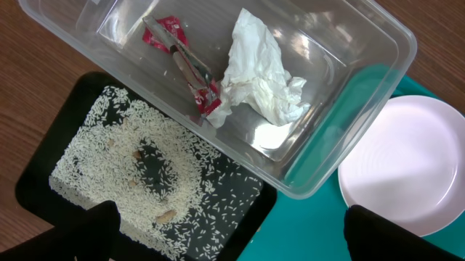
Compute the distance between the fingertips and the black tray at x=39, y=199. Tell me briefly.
The fingertips are 0.322 m from the black tray.
